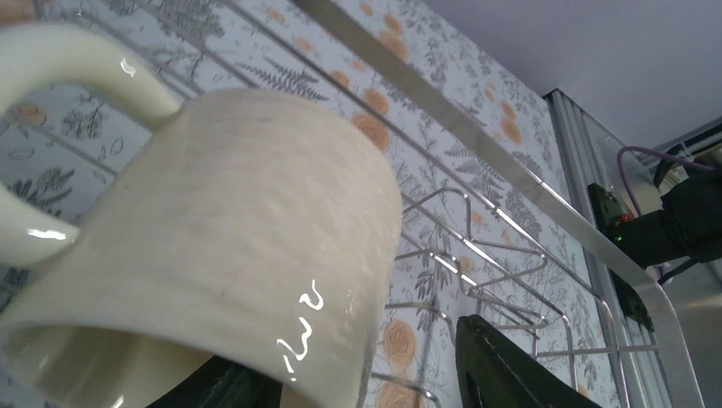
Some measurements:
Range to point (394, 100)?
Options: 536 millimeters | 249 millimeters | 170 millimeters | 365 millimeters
365 millimeters
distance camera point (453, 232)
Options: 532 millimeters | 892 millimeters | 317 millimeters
317 millimeters
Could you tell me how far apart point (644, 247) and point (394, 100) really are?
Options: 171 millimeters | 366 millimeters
366 millimeters
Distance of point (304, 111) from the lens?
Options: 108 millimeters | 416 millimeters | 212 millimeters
108 millimeters
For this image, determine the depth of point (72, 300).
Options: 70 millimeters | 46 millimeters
70 millimeters
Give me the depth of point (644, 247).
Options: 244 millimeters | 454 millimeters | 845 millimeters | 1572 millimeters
454 millimeters
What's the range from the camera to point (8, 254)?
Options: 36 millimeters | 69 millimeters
69 millimeters
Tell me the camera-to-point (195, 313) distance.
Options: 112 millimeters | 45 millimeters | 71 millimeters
71 millimeters
